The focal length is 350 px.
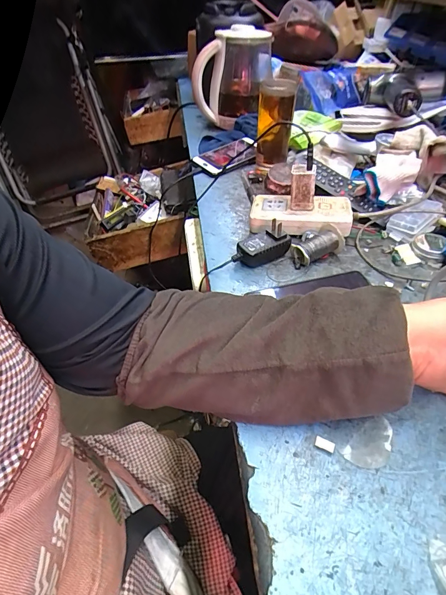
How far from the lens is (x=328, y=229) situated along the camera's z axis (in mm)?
501

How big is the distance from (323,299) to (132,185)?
0.782 metres

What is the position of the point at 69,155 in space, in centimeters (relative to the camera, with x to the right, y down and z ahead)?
(-79.1, -73.0, 183.0)

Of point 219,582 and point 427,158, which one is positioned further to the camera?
point 427,158

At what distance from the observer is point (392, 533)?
266mm

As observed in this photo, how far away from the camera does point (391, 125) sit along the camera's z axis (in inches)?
28.71

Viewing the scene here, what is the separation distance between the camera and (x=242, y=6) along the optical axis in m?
0.819

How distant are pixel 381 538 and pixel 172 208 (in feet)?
2.331

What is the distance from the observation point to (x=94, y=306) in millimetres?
291

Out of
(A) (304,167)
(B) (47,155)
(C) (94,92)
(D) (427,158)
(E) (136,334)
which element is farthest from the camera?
(B) (47,155)

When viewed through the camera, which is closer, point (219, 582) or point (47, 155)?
point (219, 582)

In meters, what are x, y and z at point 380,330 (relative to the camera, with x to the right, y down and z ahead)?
(0.123, 0.026, 0.277)

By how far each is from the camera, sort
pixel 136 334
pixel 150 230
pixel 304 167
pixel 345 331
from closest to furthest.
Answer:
pixel 345 331 < pixel 136 334 < pixel 304 167 < pixel 150 230

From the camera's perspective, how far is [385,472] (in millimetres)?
296

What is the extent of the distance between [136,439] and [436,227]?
565 millimetres

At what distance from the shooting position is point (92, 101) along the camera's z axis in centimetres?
168.6

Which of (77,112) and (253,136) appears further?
(77,112)

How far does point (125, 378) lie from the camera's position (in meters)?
0.312

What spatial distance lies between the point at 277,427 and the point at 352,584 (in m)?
0.119

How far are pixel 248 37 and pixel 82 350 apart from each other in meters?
0.692

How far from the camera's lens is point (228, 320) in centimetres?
31.1

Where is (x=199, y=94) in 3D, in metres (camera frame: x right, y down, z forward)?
(-0.053, -0.461, 0.808)

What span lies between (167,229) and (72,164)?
1.371m
